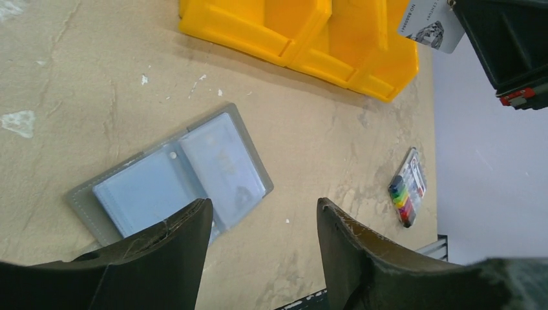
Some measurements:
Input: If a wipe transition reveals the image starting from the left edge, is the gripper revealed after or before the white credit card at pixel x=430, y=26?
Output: before
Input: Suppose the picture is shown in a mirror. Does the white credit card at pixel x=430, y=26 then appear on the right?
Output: no
